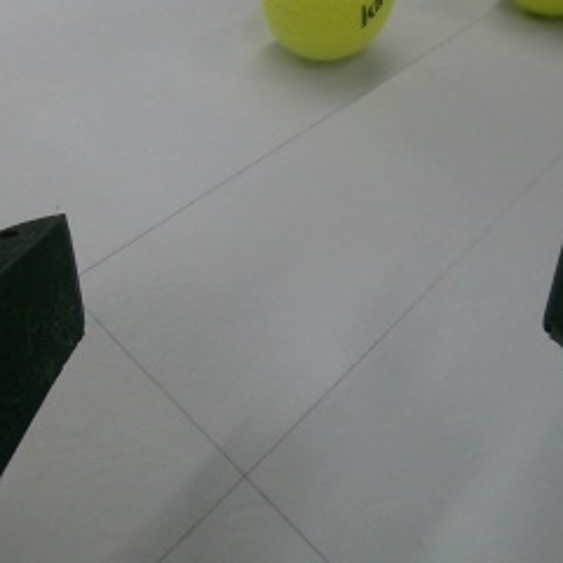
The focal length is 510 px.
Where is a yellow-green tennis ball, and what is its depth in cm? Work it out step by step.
Location: (324, 29)
Endpoints: (270, 30), (381, 30)
Apparent size = 381 − 270 = 111 px
Physical size ≈ 5.4 cm
Distance = focal length × physical size ÷ apparent size = 510 × 5.4 ÷ 111 = 24.8 cm
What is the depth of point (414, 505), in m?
0.132
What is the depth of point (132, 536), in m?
0.126
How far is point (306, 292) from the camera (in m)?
0.175
